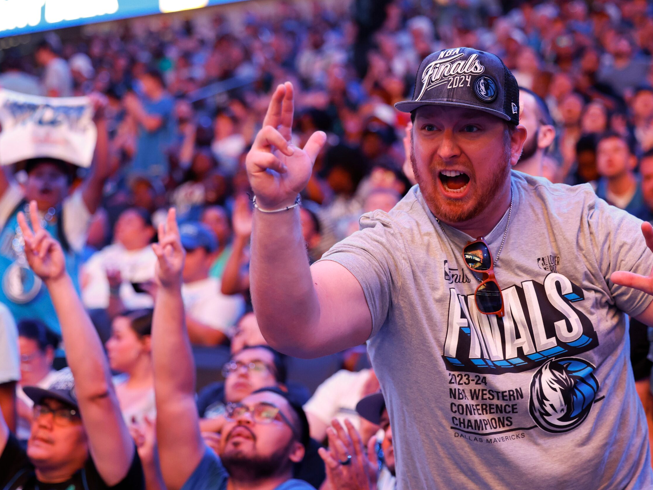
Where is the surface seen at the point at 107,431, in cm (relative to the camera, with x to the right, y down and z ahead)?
(-77, 66, 268)

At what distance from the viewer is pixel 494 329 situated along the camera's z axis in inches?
64.3

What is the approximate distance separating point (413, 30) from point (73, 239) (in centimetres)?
578

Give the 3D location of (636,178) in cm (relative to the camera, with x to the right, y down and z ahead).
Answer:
(186, -40, 461)

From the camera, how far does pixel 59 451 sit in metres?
2.81

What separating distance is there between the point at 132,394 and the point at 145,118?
559 centimetres

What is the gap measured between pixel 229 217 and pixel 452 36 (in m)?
4.35

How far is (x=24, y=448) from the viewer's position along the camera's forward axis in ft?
9.90

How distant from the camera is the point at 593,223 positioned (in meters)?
1.73

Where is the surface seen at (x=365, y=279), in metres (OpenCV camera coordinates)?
(0.08, 0.07, 1.56)

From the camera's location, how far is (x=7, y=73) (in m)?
10.3

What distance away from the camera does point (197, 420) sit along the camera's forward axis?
9.03ft

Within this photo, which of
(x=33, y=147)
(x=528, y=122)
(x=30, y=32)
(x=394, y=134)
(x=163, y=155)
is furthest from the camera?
(x=30, y=32)

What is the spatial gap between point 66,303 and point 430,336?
5.02ft

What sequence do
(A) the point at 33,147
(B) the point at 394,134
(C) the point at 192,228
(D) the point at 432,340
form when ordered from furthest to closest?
1. (B) the point at 394,134
2. (C) the point at 192,228
3. (A) the point at 33,147
4. (D) the point at 432,340

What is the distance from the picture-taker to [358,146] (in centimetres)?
590

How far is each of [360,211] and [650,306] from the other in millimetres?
3456

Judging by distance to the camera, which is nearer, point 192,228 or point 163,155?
point 192,228

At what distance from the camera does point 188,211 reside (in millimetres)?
6599

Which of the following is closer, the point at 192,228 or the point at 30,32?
the point at 192,228

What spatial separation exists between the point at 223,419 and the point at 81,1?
11122 millimetres

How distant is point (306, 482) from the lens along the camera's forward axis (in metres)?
2.83

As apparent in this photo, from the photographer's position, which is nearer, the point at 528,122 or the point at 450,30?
the point at 528,122
